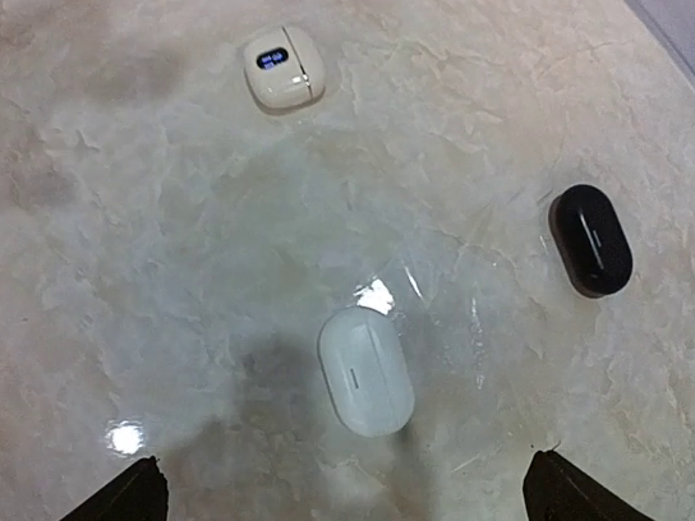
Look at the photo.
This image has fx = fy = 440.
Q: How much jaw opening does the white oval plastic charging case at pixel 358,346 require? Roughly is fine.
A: 0.04 metres
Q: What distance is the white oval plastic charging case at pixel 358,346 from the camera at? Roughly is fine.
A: 0.20 metres
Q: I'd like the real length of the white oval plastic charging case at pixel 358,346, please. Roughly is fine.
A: 0.06 metres
